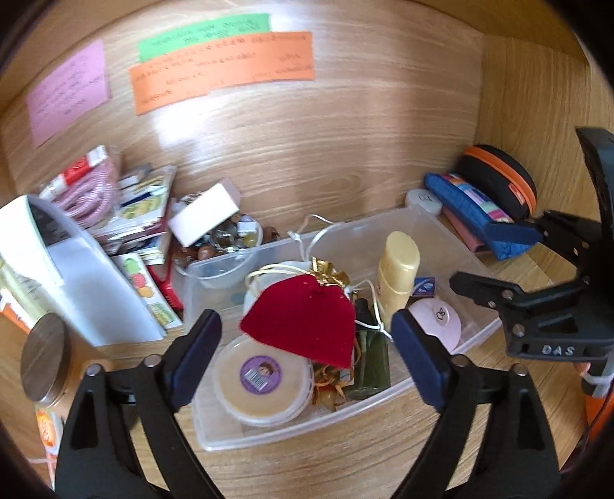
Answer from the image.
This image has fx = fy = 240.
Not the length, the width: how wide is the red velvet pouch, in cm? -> Looks like 7 cm.
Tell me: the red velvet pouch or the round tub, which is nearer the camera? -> The round tub is the nearer one.
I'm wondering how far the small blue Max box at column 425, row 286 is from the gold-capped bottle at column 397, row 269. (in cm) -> The distance is about 11 cm.
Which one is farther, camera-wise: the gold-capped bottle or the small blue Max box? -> the small blue Max box
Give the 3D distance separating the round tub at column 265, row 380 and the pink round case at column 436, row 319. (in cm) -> They're about 14 cm apart.
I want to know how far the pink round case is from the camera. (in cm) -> That's 17 cm.
